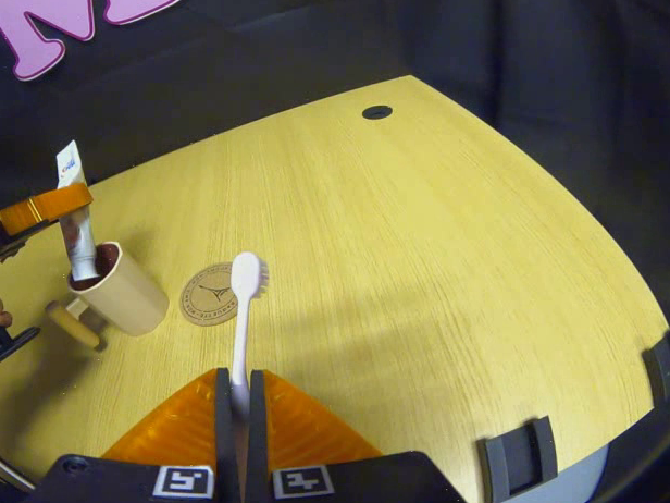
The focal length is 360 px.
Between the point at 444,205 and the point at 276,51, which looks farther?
the point at 276,51

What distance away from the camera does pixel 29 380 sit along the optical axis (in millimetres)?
294

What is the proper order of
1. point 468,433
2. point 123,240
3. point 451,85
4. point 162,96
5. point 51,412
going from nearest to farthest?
point 468,433
point 51,412
point 123,240
point 162,96
point 451,85

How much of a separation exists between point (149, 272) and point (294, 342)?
236 mm

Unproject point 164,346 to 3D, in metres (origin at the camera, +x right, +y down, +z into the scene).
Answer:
(-0.163, 0.113, 0.309)

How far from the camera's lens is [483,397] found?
8.36 inches

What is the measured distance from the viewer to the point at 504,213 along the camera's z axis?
1.079 feet

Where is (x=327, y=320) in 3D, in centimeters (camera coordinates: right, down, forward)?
(-0.4, 6.6, 29.6)

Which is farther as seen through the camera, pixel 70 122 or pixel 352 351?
pixel 70 122

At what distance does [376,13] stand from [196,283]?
618 millimetres

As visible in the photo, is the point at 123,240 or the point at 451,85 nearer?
the point at 123,240

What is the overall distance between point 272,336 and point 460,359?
160 mm

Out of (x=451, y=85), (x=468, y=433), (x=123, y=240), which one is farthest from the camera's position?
(x=451, y=85)

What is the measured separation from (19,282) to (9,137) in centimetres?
35.4

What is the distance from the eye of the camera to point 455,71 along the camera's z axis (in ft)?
2.09

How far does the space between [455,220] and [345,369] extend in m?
0.19

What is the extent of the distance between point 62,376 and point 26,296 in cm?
27.9

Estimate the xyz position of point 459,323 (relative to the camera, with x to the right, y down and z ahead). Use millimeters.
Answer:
(102, 64, 262)

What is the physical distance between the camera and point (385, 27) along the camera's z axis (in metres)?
0.55

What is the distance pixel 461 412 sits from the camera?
0.21 meters

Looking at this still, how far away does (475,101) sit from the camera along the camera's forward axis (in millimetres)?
675

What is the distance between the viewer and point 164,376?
28.2 cm

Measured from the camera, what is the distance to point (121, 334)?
331mm
